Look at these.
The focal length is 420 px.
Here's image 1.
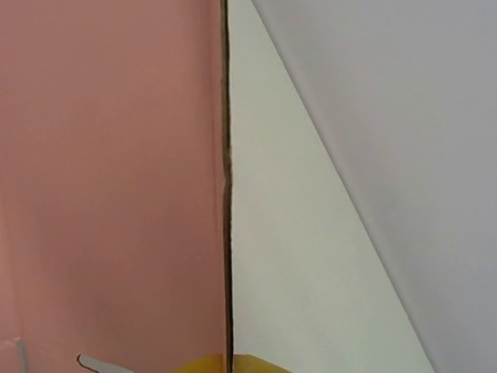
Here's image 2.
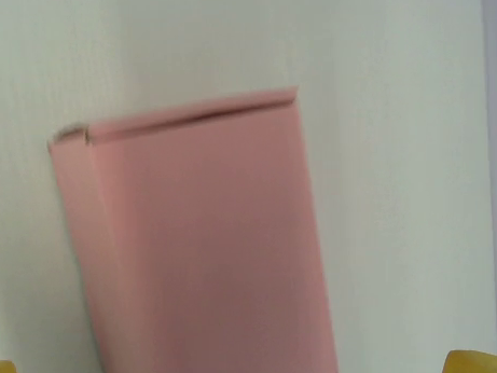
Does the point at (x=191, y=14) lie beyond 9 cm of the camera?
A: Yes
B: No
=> A
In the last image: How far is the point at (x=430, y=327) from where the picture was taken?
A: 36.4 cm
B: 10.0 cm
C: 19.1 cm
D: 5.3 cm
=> A
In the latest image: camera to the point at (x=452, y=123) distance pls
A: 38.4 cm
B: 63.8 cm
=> A
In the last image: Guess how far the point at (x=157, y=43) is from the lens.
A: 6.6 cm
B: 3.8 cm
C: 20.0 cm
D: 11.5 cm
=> C
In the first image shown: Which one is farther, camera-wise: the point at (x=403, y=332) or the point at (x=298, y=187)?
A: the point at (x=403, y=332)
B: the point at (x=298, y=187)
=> A
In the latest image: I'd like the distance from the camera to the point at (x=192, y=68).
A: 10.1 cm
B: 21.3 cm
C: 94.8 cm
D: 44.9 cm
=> B
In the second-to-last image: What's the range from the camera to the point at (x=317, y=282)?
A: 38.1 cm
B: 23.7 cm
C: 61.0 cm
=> A
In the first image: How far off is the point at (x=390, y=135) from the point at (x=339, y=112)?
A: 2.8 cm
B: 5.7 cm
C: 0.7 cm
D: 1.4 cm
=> B
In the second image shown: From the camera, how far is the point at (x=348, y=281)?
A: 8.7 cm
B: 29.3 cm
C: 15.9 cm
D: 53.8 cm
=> B
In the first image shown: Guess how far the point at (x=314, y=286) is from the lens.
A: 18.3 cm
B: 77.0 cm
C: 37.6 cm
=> C
